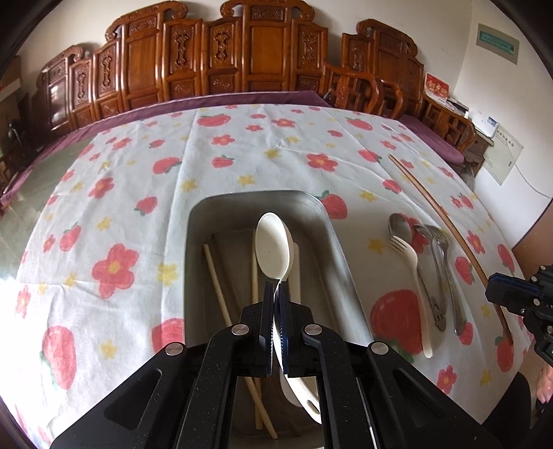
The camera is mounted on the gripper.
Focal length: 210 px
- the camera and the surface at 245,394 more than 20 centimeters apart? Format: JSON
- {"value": false}
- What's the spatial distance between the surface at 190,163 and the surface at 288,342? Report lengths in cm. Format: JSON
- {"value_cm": 31.2}
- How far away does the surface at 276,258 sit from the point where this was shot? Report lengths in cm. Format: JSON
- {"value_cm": 16.3}
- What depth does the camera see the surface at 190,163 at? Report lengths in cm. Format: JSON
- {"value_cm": 30.6}
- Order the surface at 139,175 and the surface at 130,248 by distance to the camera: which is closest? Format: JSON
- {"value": "surface at 130,248"}
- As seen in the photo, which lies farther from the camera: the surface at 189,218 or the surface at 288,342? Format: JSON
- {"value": "surface at 189,218"}
